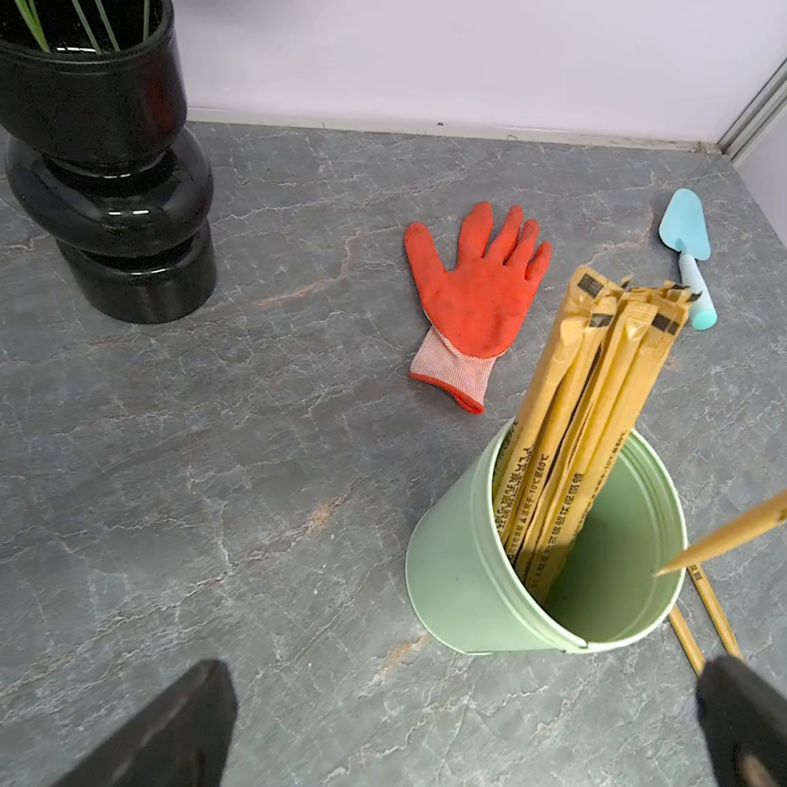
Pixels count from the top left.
### For the next grasp on the vase near [108, 171], shift left or shift right?
a: left
b: right
a

### For the next grasp on the orange glove near [477, 300], shift left or shift right?
a: right
b: left
a

### How big is the sideways gap from the hand to the mint-green cup near [477, 608], and which way? (Unit: centimetres) Roughly is fine.
Right by 1 cm.

### What advance is still needed to bring the fingertips level with the mint-green cup near [477, 608]?
a: 11 cm
b: 16 cm
a

